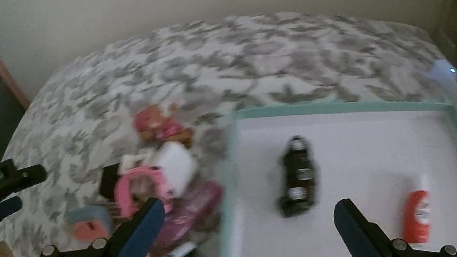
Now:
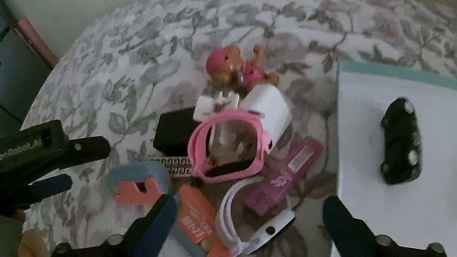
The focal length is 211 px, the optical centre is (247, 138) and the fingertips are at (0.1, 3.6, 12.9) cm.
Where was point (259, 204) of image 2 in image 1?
[165, 238]
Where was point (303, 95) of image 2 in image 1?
[212, 143]
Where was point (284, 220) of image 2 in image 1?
[182, 251]
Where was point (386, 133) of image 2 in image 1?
[283, 170]
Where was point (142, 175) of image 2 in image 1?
[90, 217]
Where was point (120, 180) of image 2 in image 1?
[77, 220]
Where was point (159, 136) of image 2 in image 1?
[104, 184]
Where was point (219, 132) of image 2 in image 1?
[140, 182]
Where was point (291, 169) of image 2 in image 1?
[192, 209]
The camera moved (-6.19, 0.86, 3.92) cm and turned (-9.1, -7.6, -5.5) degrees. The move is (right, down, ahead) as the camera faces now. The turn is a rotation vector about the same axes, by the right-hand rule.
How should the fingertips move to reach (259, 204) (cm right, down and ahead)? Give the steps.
Match in image 1: (165, 238)
Lens distortion: too large to triangulate
Depth by eye ≈ 13.3 cm
Right of the camera = (x - centre x) × depth / focal length = (259 - 247) × 13.3 / 211 = 0.8 cm
Down from the camera = (y - centre y) × depth / focal length = (204 - 138) × 13.3 / 211 = 4.2 cm
From the fingertips = (right, down, depth) - fingertips = (0.8, 4.2, 13.3) - (0.1, 3.6, 12.9) = (0.7, 0.6, 0.4) cm
Between the fingers? yes
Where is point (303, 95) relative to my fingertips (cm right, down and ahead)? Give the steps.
Match in image 1: (212, 143)
Lens distortion: small
Corrected for the turn = (212, 143) rotated by (9.1, 7.6, 5.5) degrees = (241, 107)
Shift in x = 241 - 303 = -62 px
Pixels from centre = 241 - 247 = -6 px
Depth = (focal length × move right - pixels from centre × move ahead) / shift = (211 × (-6.19) - (-6) × 3.92) / (-62) = (-1306.09 - (-23.52)) / (-62) = -1282.57 / (-62) = 20.7 cm
Right of the camera ≈ 5.8 cm
Down from the camera ≈ -4.5 cm
From the fingertips = (right, down, depth) - fingertips = (5.8, -4.5, 20.7) - (0.1, 3.6, 12.9) = (5.7, -8.1, 7.8) cm
Between the fingers? no
